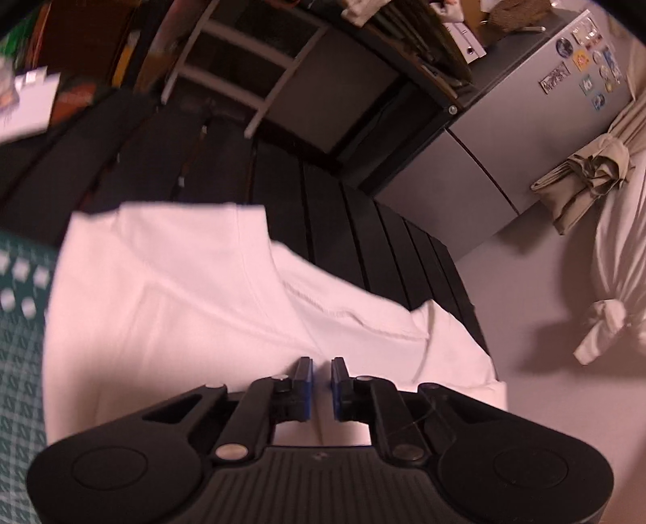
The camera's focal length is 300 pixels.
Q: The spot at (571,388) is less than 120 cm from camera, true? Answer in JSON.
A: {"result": true}
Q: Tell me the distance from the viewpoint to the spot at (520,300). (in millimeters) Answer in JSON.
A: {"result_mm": 959}
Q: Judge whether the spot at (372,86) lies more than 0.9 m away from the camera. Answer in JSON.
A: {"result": true}
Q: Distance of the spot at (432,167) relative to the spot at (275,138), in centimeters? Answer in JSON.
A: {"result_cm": 76.7}
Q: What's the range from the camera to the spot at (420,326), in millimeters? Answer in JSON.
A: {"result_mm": 279}
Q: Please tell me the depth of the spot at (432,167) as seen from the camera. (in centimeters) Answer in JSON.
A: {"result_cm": 86.2}
